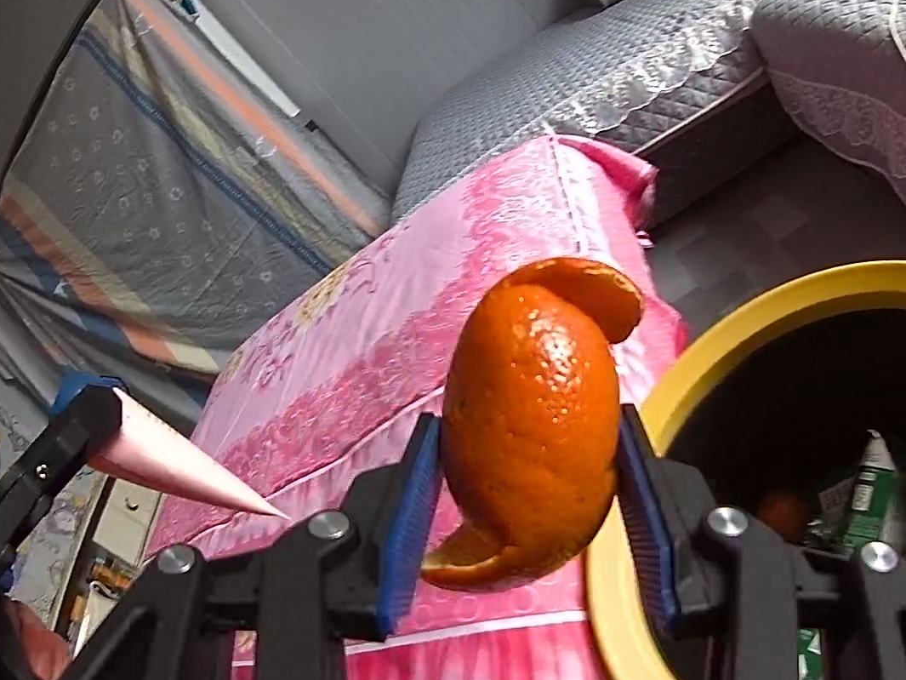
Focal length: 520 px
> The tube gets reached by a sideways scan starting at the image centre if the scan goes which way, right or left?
left
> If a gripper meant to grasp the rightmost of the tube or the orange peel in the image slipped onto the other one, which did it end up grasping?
the tube
